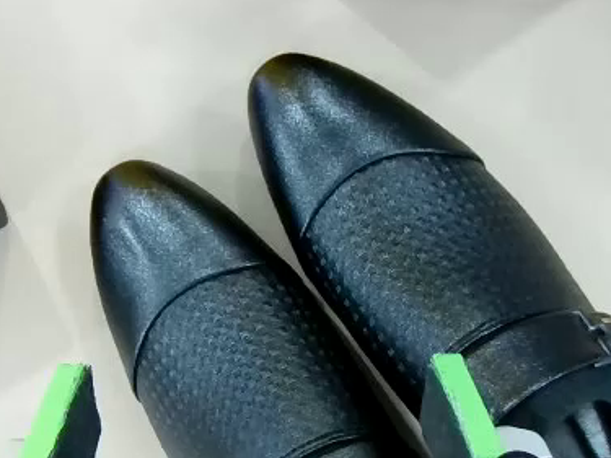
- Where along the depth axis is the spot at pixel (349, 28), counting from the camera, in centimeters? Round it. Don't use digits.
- twenty-six centimetres
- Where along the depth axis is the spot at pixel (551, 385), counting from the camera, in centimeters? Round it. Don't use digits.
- sixteen centimetres
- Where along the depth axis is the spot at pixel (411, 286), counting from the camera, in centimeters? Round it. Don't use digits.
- nineteen centimetres
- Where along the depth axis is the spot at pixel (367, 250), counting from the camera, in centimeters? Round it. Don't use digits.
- twenty centimetres
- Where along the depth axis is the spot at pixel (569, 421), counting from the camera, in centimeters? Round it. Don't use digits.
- fifteen centimetres
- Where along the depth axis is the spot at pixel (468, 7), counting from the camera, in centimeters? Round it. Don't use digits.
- twenty-six centimetres
